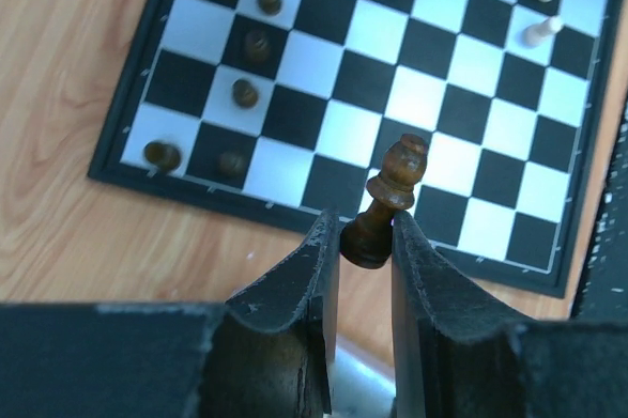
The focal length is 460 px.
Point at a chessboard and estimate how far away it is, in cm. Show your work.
Location: (349, 27)
Endpoints: (145, 11), (601, 101)
Apparent span = √((601 − 145)² + (101 − 11)²) = 465 px
Physical span ≈ 31.6 cm
Distance from the camera = focal length × physical span ÷ apparent span = 460 × 31.6 ÷ 465 = 31.3 cm
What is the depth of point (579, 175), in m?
0.332
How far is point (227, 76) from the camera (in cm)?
28.3
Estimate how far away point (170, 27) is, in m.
0.278
